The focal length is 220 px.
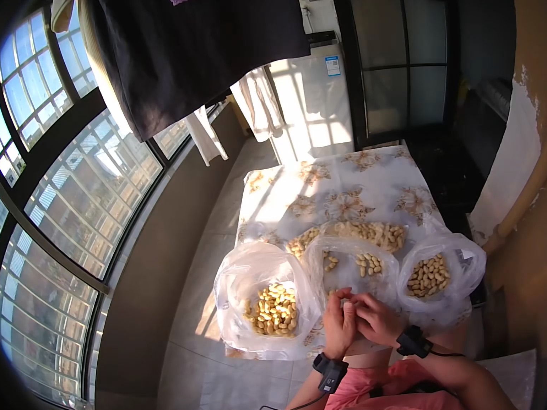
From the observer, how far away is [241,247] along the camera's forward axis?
455 mm

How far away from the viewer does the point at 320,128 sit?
121.2 cm

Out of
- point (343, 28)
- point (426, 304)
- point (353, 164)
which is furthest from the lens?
point (343, 28)

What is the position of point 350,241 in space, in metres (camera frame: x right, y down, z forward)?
(0.157, 0.076, 0.425)

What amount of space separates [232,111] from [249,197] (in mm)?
1455

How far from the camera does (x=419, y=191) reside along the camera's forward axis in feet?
1.765

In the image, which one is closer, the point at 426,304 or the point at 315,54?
the point at 426,304

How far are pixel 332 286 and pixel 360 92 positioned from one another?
1.066m

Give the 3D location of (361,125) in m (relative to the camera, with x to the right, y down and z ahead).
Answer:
(0.541, -0.497, 1.209)

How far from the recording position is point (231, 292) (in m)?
0.435

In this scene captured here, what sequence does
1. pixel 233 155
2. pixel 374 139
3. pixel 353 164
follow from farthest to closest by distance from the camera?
1. pixel 233 155
2. pixel 374 139
3. pixel 353 164

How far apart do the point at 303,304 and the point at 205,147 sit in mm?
935

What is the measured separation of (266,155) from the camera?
6.180 ft

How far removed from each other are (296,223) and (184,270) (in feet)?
3.300

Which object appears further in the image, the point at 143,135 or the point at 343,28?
the point at 343,28

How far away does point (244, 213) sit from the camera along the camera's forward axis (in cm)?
72.0

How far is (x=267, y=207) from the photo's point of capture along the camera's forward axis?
69.4 cm

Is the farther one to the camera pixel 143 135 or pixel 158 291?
pixel 158 291

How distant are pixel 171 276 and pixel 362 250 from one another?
117.2cm

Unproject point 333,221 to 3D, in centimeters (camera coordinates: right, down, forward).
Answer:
(16.0, 4.6, 57.0)

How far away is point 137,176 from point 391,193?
1953mm

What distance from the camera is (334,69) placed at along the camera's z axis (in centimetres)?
92.9

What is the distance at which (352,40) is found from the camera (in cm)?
83.3
